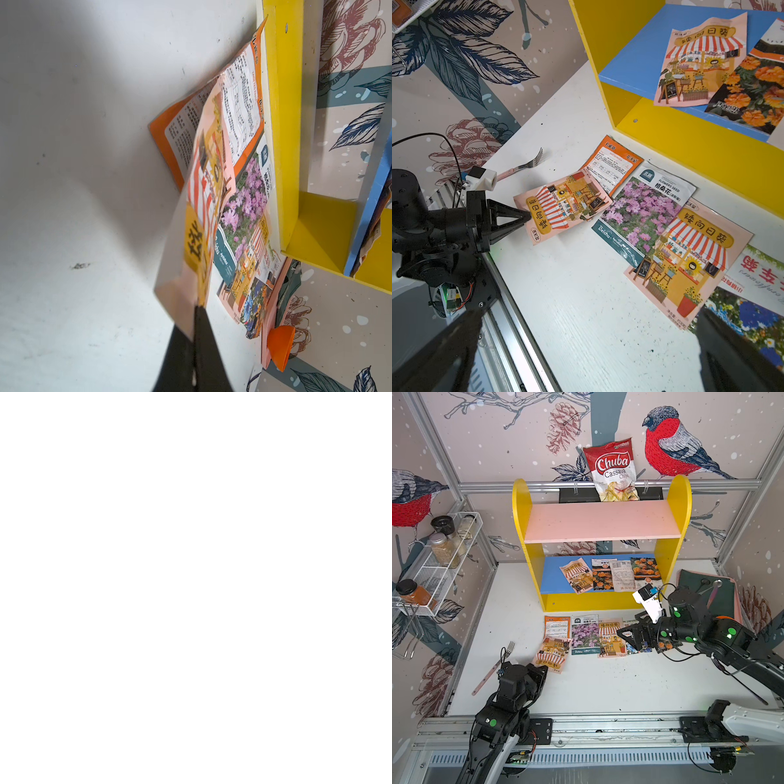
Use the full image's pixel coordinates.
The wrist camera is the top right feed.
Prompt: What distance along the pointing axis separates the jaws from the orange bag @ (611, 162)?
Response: 39.9 cm ahead.

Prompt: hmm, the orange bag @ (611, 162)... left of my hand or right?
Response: I'd say right.

